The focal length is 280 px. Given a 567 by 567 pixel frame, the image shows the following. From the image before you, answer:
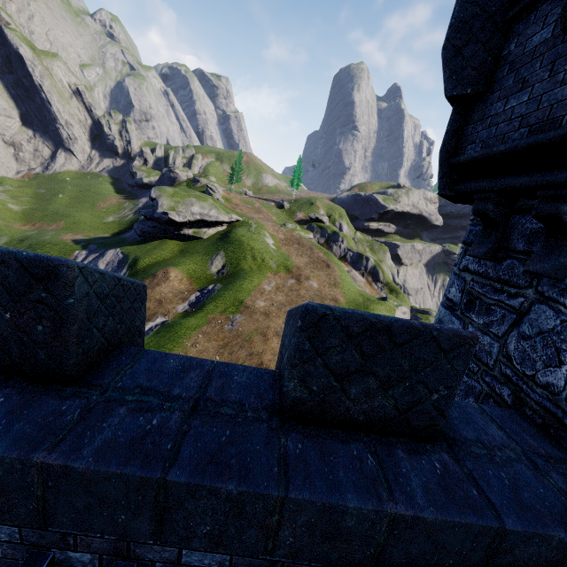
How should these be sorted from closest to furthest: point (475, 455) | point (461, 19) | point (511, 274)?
1. point (475, 455)
2. point (511, 274)
3. point (461, 19)

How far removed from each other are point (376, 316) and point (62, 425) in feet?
7.33

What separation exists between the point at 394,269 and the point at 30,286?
66.4 meters

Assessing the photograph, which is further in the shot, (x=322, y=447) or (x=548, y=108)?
(x=548, y=108)

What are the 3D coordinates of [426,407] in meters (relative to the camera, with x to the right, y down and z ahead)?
(1.14, 0.99, 2.26)

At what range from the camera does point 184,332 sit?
79.0 feet

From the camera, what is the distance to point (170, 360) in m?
2.74

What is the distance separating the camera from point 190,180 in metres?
61.0

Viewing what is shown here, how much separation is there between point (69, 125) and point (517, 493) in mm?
96611

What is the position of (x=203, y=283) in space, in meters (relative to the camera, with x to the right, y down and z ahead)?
(-9.75, -0.05, 34.47)

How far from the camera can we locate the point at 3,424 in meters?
1.77

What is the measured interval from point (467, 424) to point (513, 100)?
3684 millimetres

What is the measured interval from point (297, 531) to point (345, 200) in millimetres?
76266

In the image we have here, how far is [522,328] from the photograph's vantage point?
3.23m

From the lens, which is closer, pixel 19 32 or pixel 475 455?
pixel 475 455

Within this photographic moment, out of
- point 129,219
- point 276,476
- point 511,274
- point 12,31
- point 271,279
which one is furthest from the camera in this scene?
point 12,31

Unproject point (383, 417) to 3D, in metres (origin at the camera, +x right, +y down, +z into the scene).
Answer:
(0.80, 1.08, 2.28)

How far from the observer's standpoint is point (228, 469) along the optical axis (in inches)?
69.6

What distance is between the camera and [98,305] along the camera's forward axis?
93.0 inches

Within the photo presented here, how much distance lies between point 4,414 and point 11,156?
315 ft

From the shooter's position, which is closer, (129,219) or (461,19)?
(461,19)

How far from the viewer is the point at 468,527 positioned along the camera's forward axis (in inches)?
68.8

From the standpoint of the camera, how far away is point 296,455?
1.96m
